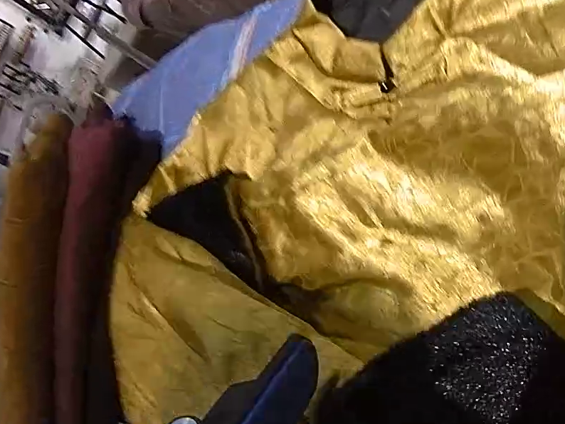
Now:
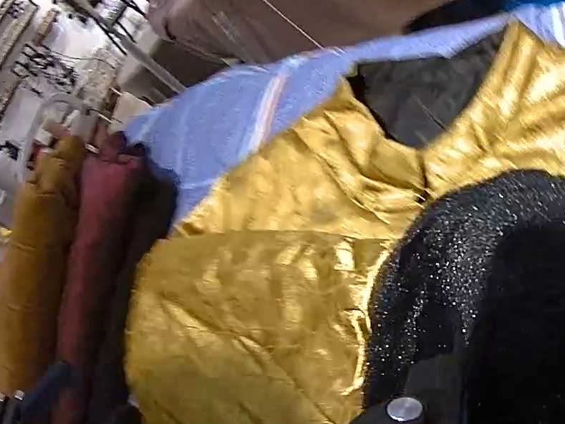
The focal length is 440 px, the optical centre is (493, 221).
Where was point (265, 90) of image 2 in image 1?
[237, 37]
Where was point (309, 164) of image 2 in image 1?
[280, 81]
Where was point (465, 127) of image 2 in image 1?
[422, 14]
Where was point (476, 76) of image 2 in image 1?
out of view
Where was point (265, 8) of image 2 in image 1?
out of view
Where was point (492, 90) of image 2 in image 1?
out of view
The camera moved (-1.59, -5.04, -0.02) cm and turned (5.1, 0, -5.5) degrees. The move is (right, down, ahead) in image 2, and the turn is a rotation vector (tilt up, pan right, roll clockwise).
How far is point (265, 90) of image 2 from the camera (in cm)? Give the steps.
Match in image 1: (237, 37)
Lens distortion: too large to triangulate
Estimated depth ~ 38.9 cm
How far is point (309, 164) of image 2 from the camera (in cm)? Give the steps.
Match in image 1: (280, 81)
Lens distortion: too large to triangulate
Estimated depth ~ 28.7 cm
